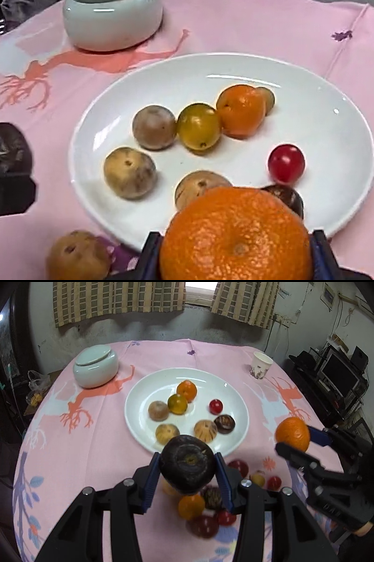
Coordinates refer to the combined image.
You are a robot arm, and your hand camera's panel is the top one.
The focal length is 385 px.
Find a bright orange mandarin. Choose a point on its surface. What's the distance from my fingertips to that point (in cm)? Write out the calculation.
Where the fingertips would meet: pixel (242, 250), depth: about 12.9 cm
Bright orange mandarin: pixel (235, 262), depth: about 10.3 cm
Forward = object depth - fingertip depth = 10.3 - 12.9 = -2.6 cm
Right of the fingertips: about -0.2 cm
Down from the fingertips: about -0.4 cm
Distance = sqrt(forward^2 + right^2 + down^2) = sqrt((-2.6)^2 + (-0.2)^2 + (-0.4)^2) = 2.6 cm
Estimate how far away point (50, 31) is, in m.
0.513
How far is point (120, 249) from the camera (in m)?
0.267
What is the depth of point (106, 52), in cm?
48.1
